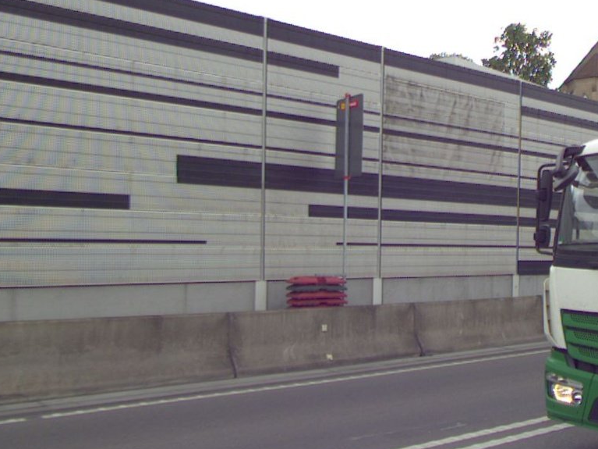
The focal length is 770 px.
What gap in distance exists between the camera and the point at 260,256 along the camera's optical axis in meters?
12.3

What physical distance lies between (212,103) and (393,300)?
4831 mm

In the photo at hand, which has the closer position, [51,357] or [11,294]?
[51,357]

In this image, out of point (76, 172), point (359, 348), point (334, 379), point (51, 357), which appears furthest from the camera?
point (359, 348)

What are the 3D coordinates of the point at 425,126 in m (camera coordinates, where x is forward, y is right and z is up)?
(14.51, 2.42, 1.77)

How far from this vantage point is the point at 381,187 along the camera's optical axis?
547 inches

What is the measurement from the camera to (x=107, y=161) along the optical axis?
35.8 feet

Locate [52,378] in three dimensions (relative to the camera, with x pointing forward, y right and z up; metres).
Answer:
(8.99, -2.74, -1.67)

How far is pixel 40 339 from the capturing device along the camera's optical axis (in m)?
9.05

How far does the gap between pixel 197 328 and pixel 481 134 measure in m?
7.84

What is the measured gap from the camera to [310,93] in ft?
42.3

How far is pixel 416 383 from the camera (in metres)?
9.46

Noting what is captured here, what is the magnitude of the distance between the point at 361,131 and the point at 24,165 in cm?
569

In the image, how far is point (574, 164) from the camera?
19.2 ft

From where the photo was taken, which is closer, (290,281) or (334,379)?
(334,379)

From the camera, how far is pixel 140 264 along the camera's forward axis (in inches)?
441

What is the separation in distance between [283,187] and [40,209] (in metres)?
3.78

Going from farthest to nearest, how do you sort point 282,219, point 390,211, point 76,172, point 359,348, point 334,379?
1. point 390,211
2. point 282,219
3. point 359,348
4. point 76,172
5. point 334,379

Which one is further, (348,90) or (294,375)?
(348,90)

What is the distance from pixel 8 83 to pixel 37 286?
249 centimetres

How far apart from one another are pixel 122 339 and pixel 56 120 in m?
2.98

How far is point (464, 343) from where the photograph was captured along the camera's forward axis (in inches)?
509

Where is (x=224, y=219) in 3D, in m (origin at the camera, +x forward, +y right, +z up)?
(12.00, -1.10, 0.07)
